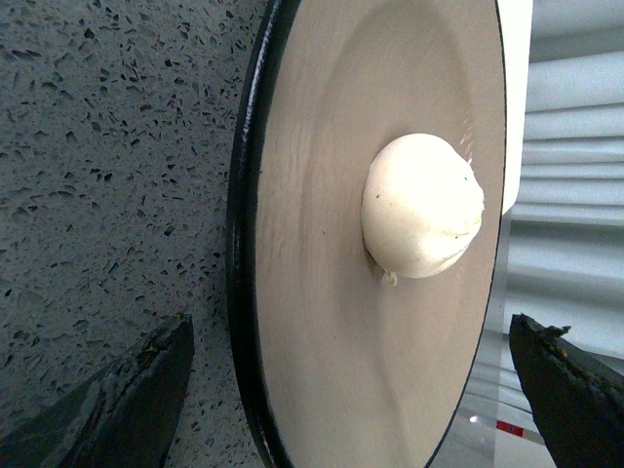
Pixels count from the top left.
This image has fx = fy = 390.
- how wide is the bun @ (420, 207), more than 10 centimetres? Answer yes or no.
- no
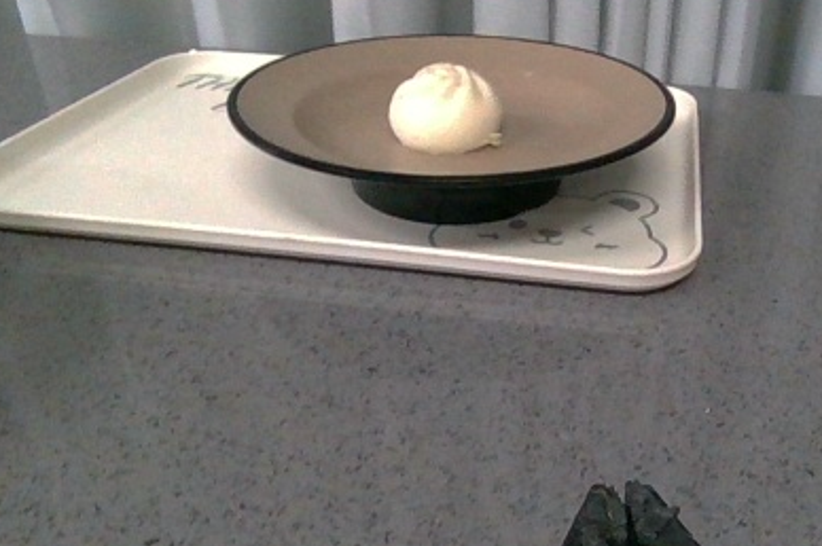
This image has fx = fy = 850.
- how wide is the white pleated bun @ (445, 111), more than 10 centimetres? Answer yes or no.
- no
